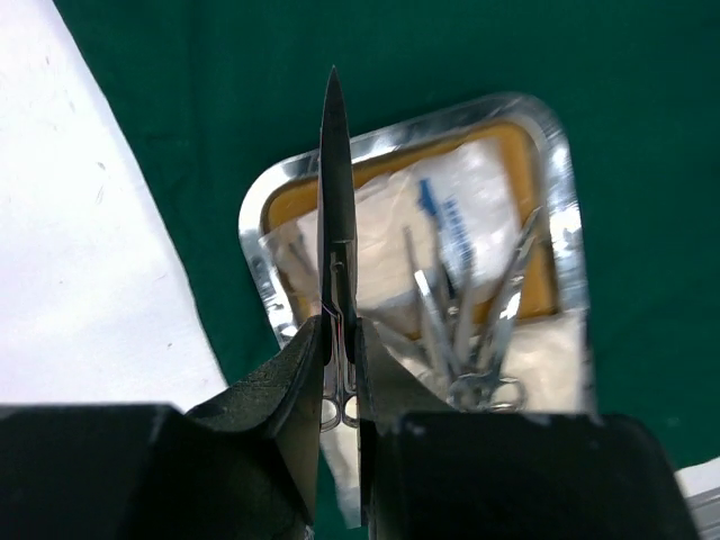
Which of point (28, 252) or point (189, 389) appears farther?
point (189, 389)

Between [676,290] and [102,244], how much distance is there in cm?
36.6

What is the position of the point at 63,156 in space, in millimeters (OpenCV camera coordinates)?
(-156, -63, 233)

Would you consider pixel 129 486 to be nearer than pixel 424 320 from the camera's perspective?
Yes

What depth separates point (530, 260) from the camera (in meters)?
0.274

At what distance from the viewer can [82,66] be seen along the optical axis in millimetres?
221

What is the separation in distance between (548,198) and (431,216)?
0.075 meters

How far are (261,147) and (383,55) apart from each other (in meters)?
0.081

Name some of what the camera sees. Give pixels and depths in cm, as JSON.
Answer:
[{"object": "tan liner", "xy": [295, 200], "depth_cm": 24.7}, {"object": "scissors", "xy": [335, 180], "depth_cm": 12.2}, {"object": "white gauze packet", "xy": [473, 197], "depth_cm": 24.1}, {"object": "steel tray", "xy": [559, 191], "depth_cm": 25.5}]

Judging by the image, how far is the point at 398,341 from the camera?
27.0 cm

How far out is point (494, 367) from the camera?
10.85 inches

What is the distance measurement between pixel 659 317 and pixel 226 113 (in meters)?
0.309

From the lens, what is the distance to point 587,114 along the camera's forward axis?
0.256m

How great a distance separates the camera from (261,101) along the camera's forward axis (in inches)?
9.10

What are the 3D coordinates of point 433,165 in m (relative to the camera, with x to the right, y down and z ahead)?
(0.040, -0.058, 0.234)

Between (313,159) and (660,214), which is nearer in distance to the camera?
(313,159)

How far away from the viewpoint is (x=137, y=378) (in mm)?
277

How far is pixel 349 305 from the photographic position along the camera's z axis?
0.435ft
